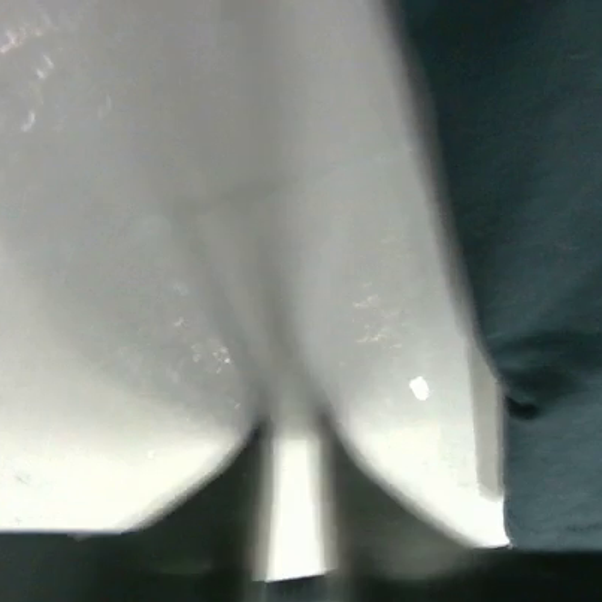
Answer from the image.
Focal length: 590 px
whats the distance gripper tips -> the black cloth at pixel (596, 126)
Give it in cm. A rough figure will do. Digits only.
10
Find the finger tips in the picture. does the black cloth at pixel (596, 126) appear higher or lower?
higher
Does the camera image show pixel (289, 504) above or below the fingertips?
below
